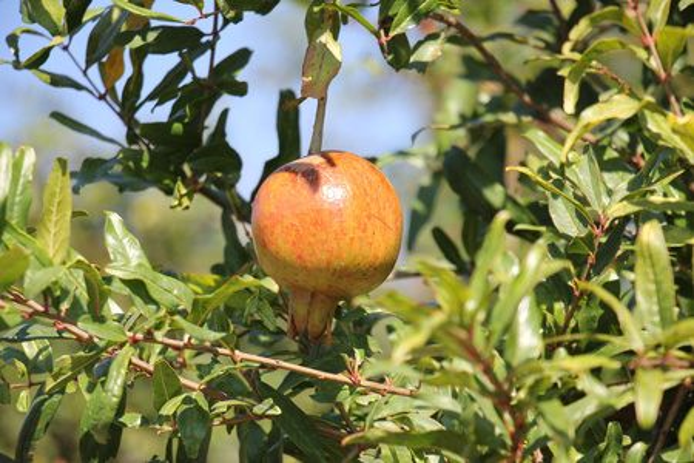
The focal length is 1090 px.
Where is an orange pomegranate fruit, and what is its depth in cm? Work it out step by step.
Position in the image: (326, 233)
Edge pixels: (309, 337), (343, 152)
Apparent size = sqrt((343 - 309)^2 + (337 - 152)^2) = 188 px
Physical size ≈ 9.4 cm
Distance from the camera = focal length * physical size / apparent size = 1090 * 9.4 / 188 = 54.5 cm
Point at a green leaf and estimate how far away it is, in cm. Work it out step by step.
Position in the image: (414, 440)
Edge pixels: (346, 437), (469, 443)
Apparent size = sqrt((469 - 346)^2 + (443 - 437)^2) = 123 px
Physical size ≈ 5.4 cm
Distance from the camera = focal length * physical size / apparent size = 1090 * 5.4 / 123 = 47.9 cm
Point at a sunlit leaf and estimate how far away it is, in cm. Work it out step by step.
Position in the image: (653, 280)
Edge pixels: (650, 221), (657, 334)
Apparent size = sqrt((657 - 650)^2 + (334 - 221)^2) = 113 px
Physical size ≈ 4.8 cm
Distance from the camera = focal length * physical size / apparent size = 1090 * 4.8 / 113 = 46.3 cm
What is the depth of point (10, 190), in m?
0.51
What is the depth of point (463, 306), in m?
0.42
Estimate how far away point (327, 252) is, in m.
0.53
